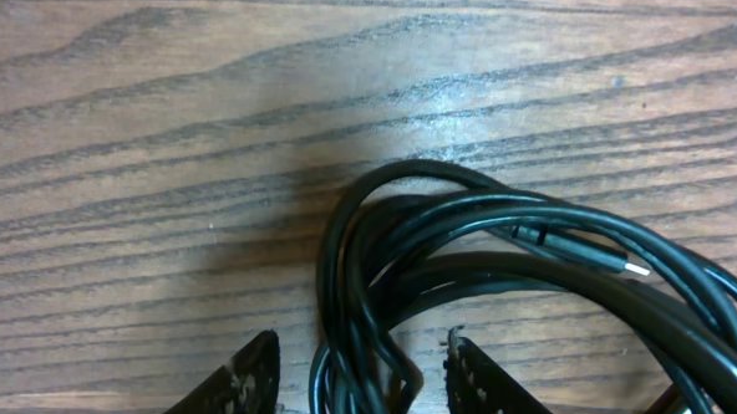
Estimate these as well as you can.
distance the spot at pixel (98, 338) and the spot at pixel (115, 93)
In m, please. Number only.
0.077
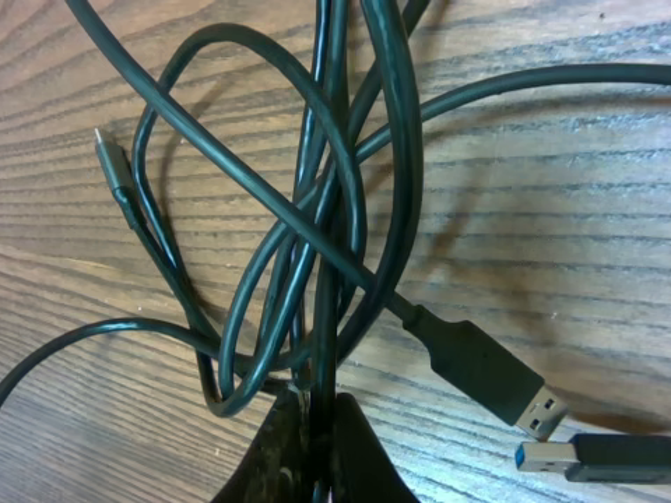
distance the spot at pixel (164, 59) and the spot at pixel (295, 179)
In m, please. Number only.
0.079
